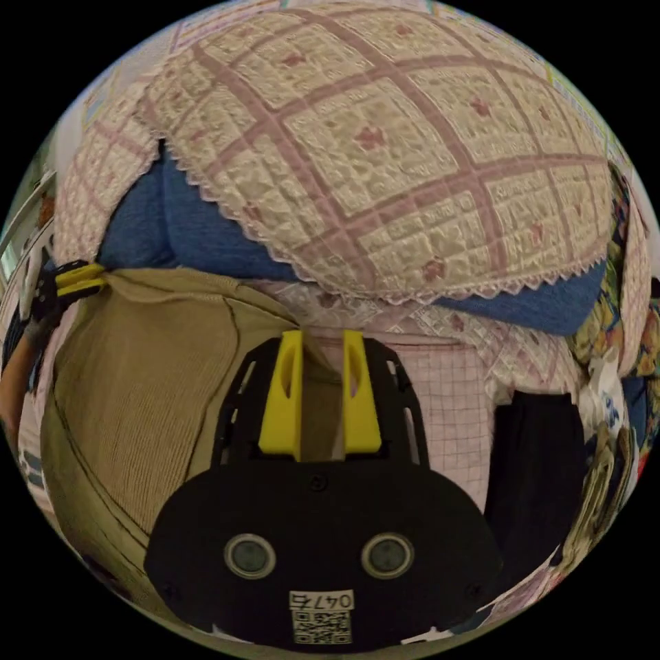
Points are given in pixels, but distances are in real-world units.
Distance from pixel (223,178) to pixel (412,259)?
About 25.6 cm, straight-line.
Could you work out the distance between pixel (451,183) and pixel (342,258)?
It's about 15.8 cm.
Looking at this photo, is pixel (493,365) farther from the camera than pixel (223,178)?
yes
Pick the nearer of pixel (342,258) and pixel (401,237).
Pixel (401,237) is the nearer one.
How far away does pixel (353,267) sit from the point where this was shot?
23.6 cm, roughly.
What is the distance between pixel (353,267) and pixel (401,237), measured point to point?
About 7.1 cm.
